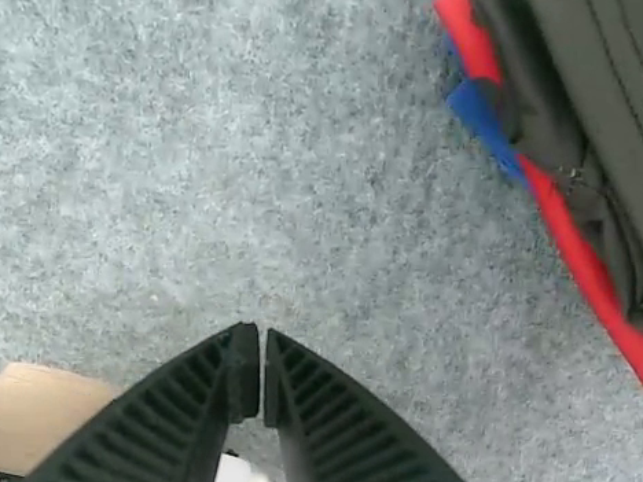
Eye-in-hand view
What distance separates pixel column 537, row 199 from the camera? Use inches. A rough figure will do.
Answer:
7
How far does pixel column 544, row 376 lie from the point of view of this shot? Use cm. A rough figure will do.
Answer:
25
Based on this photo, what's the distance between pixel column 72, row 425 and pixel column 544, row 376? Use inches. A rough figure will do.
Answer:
7
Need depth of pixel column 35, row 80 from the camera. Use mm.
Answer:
194
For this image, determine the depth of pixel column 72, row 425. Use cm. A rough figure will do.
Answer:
25
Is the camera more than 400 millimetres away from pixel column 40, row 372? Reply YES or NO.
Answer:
NO
